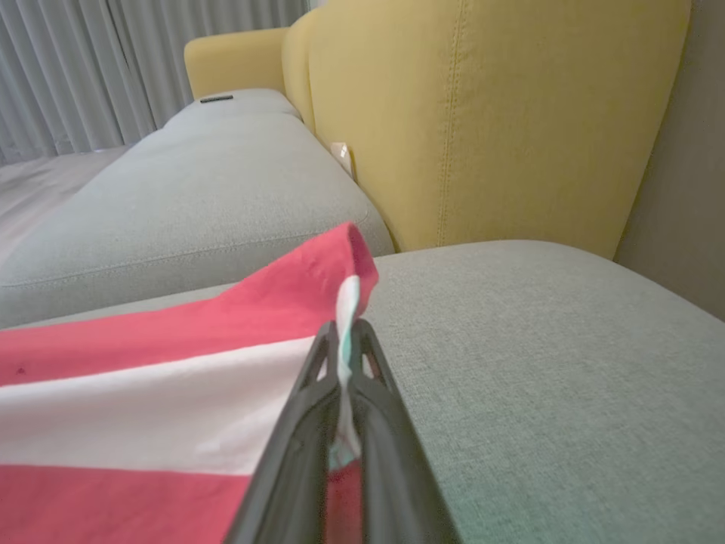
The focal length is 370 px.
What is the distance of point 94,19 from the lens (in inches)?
108.93

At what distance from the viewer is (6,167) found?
9.485 feet

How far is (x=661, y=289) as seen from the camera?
30.8 centimetres

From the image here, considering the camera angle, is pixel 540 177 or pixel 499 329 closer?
pixel 499 329

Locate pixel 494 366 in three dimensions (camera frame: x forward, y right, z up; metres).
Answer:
(0.211, 0.074, -0.053)

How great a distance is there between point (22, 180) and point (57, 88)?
965mm

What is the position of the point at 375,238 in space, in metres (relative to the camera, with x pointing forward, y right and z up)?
(0.542, 0.018, 0.047)

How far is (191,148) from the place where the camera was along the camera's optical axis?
850 millimetres

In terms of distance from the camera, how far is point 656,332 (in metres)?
0.240

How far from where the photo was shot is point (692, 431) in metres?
0.172

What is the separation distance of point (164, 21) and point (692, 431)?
3806mm

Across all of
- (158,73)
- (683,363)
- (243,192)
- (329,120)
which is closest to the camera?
(683,363)

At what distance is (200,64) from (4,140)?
6.807ft

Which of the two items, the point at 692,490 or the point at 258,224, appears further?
the point at 258,224

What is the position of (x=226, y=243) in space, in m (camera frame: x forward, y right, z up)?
(0.485, -0.179, 0.037)

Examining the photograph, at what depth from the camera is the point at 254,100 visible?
1703 millimetres

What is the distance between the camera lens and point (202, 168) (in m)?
0.685

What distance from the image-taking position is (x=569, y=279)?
30.2 centimetres

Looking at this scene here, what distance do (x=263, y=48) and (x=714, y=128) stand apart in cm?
250.6

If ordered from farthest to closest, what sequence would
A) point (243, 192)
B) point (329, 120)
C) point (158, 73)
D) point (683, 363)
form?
point (158, 73)
point (329, 120)
point (243, 192)
point (683, 363)

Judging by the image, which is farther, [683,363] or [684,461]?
[683,363]

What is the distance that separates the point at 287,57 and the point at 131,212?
1796mm

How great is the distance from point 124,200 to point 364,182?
16.29 inches
